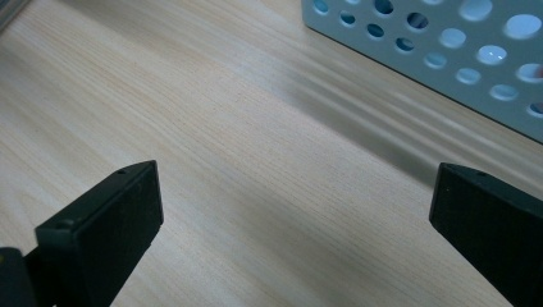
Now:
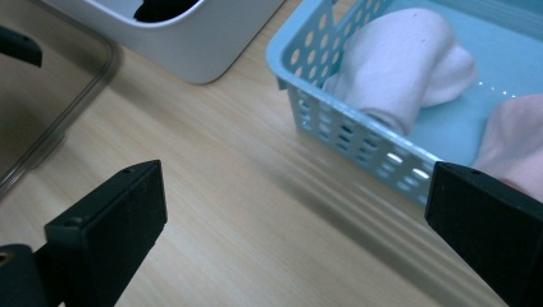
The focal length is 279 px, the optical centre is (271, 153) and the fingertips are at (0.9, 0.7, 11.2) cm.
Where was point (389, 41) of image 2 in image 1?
out of view
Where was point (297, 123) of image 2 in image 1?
[305, 17]
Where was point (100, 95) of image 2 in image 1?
[33, 3]
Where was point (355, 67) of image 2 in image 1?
out of view
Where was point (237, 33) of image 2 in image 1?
out of view
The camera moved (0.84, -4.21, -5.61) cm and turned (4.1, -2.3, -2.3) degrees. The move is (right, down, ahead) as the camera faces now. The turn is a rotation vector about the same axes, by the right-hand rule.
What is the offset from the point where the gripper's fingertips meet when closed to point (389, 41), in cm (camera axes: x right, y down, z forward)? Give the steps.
In image 1: out of view, so can't triangulate
Depth by eye ≈ 16.5 cm
Right of the camera = (x - centre x) * depth / focal length = (389 - 271) * 16.5 / 279 = 7.0 cm
Down from the camera = (y - centre y) * depth / focal length = (41 - 153) * 16.5 / 279 = -6.6 cm
Offset = (right, down, depth) - fingertips = (7.0, -6.6, 16.5) - (0.9, 0.7, 11.2) = (6.1, -7.3, 5.3) cm
Between the fingers? no
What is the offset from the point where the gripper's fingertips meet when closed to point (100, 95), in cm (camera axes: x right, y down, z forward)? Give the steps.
In image 1: (33, 3)
Lens distortion: small
Corrected for the turn = (33, 3) rotated by (-4.1, 2.3, 2.3) degrees = (65, 24)
Disparity in y = 24 - 95 = -71 px
Pixels from centre = 24 - 153 = -129 px
Depth = (focal length * move down - pixels from centre * move ahead) / disparity = (279 * (-4.21) - (-129) * (-5.61)) / (-71) = (-1174.59 - 723.69) / (-71) = -1898.28 / (-71) = 26.7 cm
Right of the camera = (x - centre x) * depth / focal length = (100 - 271) * 26.7 / 279 = -16.4 cm
Down from the camera = (y - centre y) * depth / focal length = (95 - 153) * 26.7 / 279 = -5.6 cm
Offset = (right, down, depth) - fingertips = (-16.4, -5.6, 26.7) - (0.9, 0.7, 11.2) = (-17.3, -6.3, 15.5) cm
Between the fingers? no
